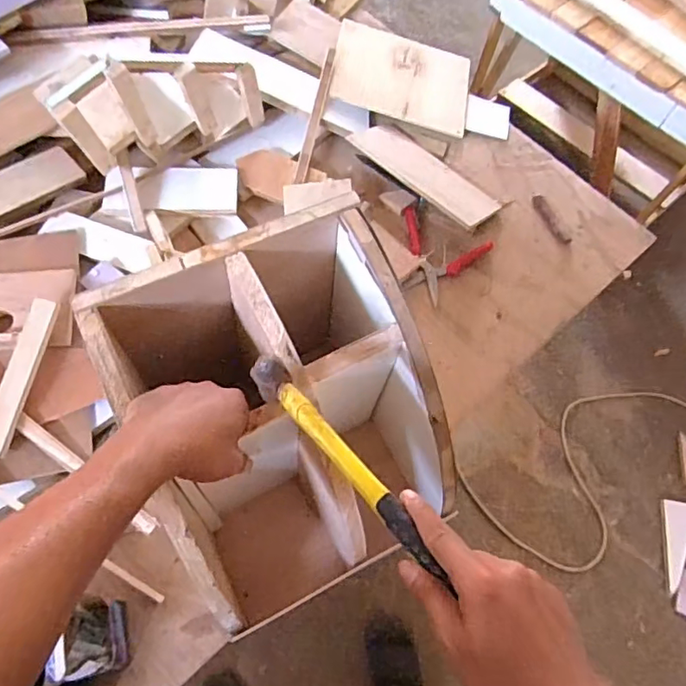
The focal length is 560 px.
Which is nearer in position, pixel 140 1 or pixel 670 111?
pixel 140 1

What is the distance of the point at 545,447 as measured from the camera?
164.1 centimetres

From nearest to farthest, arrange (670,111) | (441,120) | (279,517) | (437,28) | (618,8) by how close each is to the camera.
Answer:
(279,517)
(441,120)
(670,111)
(618,8)
(437,28)

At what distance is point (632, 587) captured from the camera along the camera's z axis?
147.6cm

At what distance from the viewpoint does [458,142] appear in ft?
3.425

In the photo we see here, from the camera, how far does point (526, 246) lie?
955 mm

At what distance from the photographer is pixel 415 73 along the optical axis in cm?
108.7

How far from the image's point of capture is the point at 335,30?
3.620 ft

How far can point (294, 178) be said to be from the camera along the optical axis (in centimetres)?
94.3

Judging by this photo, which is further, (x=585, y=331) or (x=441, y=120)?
(x=585, y=331)

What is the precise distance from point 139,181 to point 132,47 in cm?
28.5

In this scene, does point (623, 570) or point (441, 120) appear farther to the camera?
point (623, 570)

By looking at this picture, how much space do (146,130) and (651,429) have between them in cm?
157.8

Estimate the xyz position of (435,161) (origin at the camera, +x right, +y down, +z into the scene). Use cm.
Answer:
(16.7, -32.6, 100.6)

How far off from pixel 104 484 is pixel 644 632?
5.130 feet

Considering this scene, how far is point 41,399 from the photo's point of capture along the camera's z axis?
70.5cm

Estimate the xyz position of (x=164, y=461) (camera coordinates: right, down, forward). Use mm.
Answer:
(-128, 86, 404)

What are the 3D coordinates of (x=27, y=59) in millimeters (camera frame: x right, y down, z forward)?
(-504, -453, 895)

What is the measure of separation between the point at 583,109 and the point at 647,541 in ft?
4.790

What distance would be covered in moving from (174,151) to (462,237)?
1.642 feet

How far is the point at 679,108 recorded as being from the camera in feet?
4.551

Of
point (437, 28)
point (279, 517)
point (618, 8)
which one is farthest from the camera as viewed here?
point (437, 28)

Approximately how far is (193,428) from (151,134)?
0.541 metres
